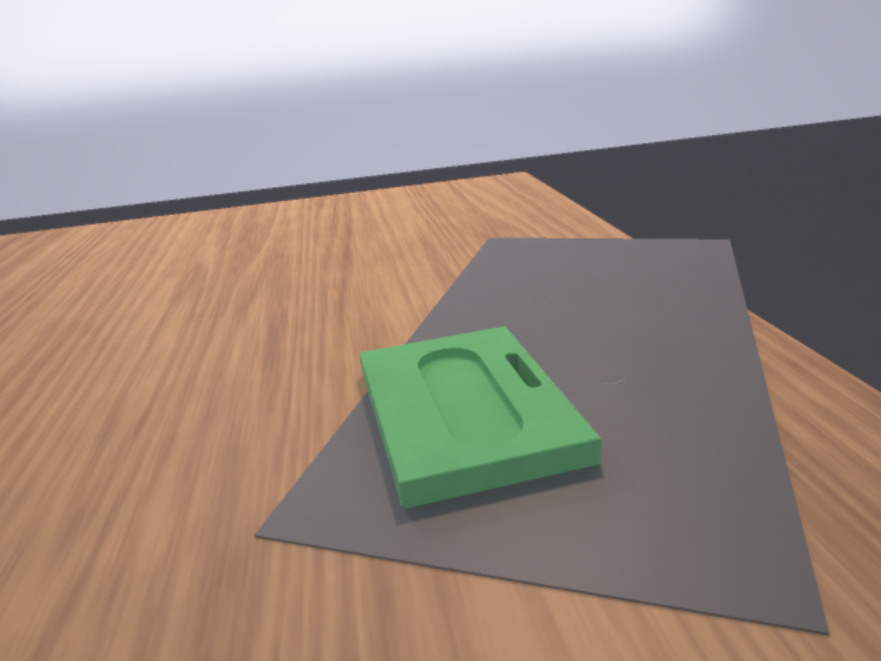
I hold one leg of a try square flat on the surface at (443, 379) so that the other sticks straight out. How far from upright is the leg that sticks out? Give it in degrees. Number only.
0

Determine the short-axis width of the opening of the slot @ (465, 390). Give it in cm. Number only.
4.1

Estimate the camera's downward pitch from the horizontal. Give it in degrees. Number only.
24

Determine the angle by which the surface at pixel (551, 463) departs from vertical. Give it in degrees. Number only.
0

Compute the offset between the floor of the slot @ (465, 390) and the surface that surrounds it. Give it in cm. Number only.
0.6

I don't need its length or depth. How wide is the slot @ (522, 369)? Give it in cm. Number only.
0.9

